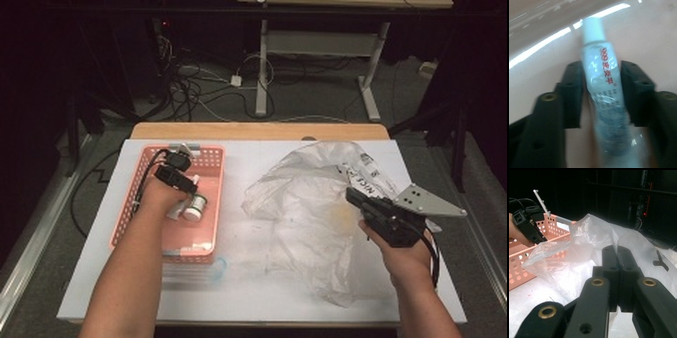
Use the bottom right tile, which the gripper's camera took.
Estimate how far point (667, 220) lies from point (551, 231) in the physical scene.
1.61 metres
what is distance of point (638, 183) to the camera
1.83 metres
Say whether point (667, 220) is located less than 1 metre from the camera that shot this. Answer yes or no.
no
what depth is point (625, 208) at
1.69 metres
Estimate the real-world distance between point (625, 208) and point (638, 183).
0.43 metres
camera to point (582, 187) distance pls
1.41 metres
